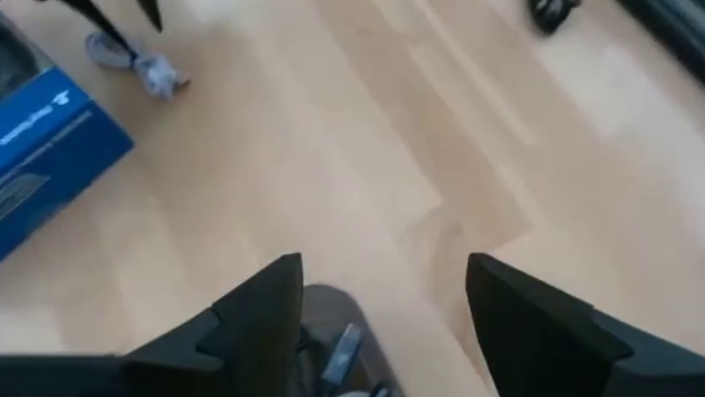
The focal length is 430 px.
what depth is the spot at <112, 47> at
351 millimeters
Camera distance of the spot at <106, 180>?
317 millimeters
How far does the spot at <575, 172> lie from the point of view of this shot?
326 millimeters
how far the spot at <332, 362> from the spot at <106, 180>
226 millimeters
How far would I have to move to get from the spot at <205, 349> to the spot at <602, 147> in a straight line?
353 millimeters
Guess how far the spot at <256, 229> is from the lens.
305 millimeters
